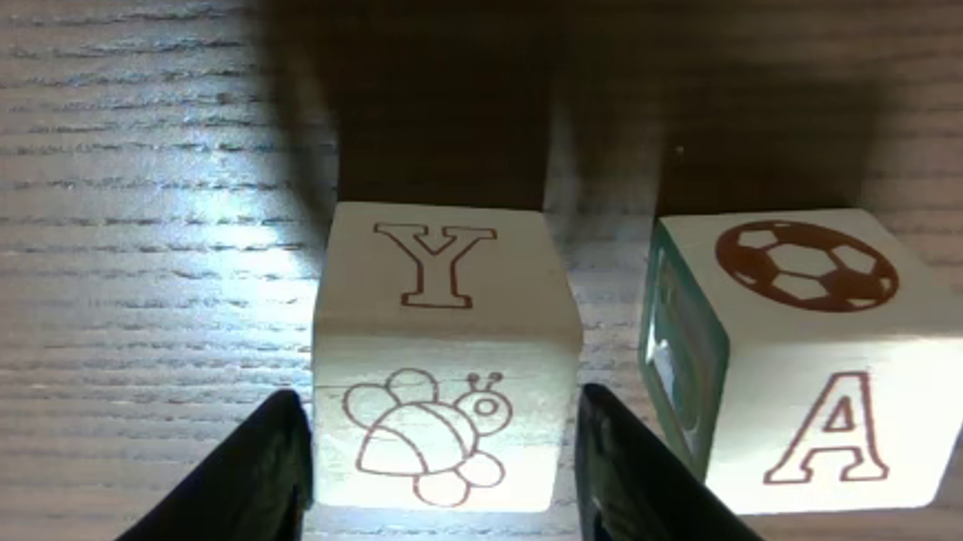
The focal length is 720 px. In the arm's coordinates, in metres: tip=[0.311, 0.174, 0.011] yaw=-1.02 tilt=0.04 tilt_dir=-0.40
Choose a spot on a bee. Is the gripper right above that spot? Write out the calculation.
Bee: at (427, 433)
Going straight down, the gripper lands at: (426, 449)
Gap right in the image ≈ -0.001 m
Gap up in the image ≈ 0.009 m
Image right, in the arm's axes = (cos(yaw), sin(yaw)) = (cos(-1.02), sin(-1.02)) = (0.523, -0.852)
Image up, in the arm's axes = (-sin(yaw), cos(yaw)) = (0.852, 0.523)
Move = gap right × image right + gap up × image up = -0.001 × (0.523, -0.852) + 0.009 × (0.852, 0.523) = (0.007, 0.006) m
New position = tip + move = (0.311, 0.174) + (0.007, 0.006) = (0.318, 0.180) m
Distance to move = √(0.007² + 0.006²) = 0.009 m
Lined up (within 0.02 m)? 0.009 < 0.02, so yes
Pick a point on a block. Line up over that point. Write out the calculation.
Block: at (447, 331)
Going straight down, the gripper lands at: (426, 449)
Gap right in the image ≈ 0.002 m
Gap up in the image ≈ 0.022 m
Image right, in the arm's axes = (cos(yaw), sin(yaw)) = (cos(-1.02), sin(-1.02)) = (0.523, -0.852)
Image up, in the arm's axes = (-sin(yaw), cos(yaw)) = (0.852, 0.523)
Move = gap right × image right + gap up × image up = 0.002 × (0.523, -0.852) + 0.022 × (0.852, 0.523) = (0.020, 0.010) m
New position = tip + move = (0.311, 0.174) + (0.020, 0.010) = (0.331, 0.184) m
Distance to move = √(0.020² + 0.010²) = 0.022 m
Lined up already (within 0.02 m)? 0.022 ≥ 0.02, so no
